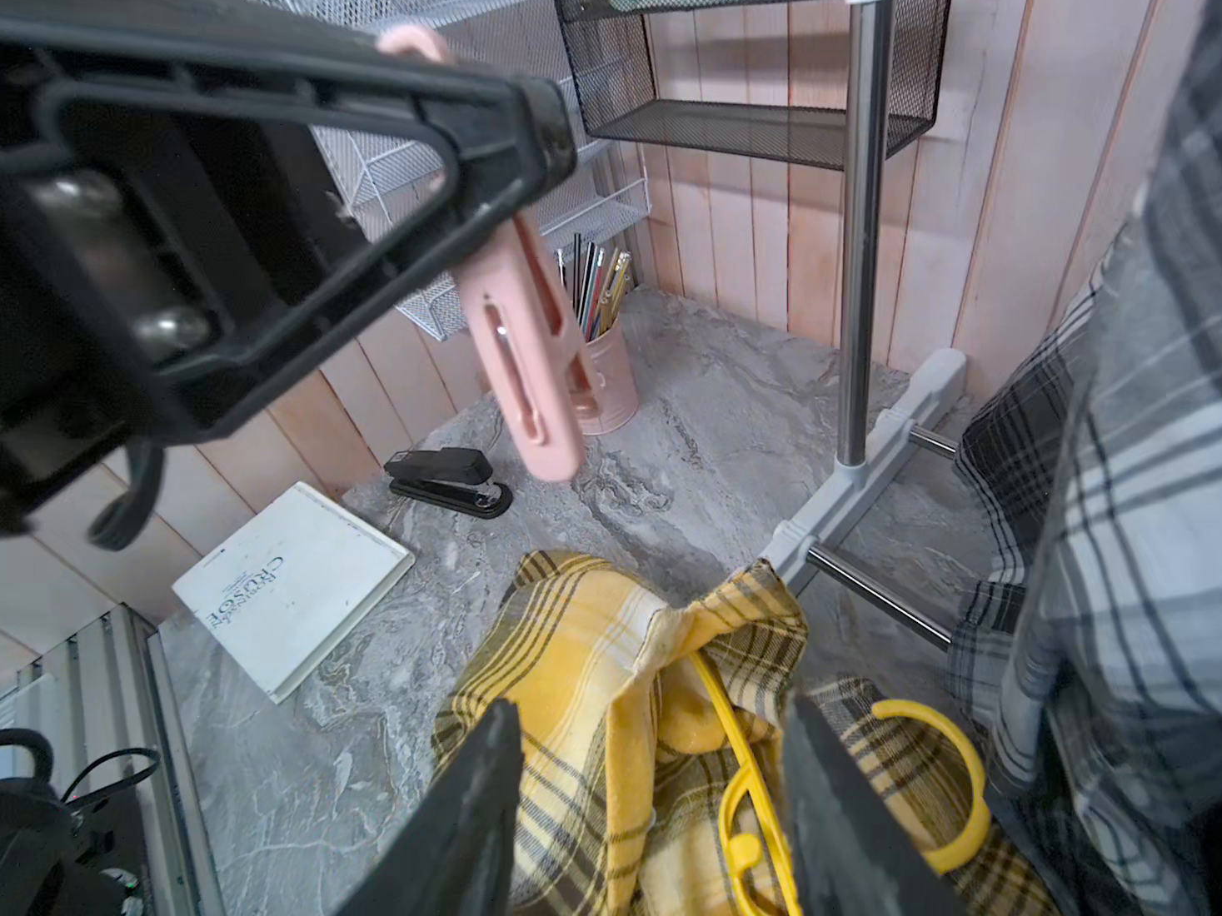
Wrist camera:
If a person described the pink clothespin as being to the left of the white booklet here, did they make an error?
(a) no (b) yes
b
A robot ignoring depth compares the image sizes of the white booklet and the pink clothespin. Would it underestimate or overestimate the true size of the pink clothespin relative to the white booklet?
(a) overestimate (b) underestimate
a
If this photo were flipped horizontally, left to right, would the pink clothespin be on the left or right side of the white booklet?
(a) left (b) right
a
